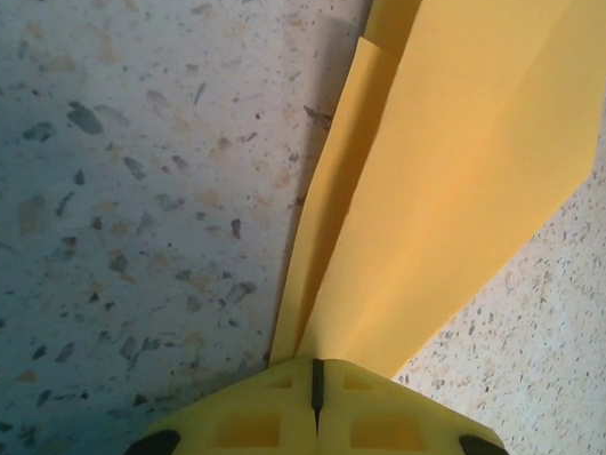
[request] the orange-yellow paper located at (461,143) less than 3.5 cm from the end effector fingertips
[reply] no
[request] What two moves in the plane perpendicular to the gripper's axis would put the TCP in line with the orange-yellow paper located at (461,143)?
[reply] 3.5 cm right, then 4.0 cm up
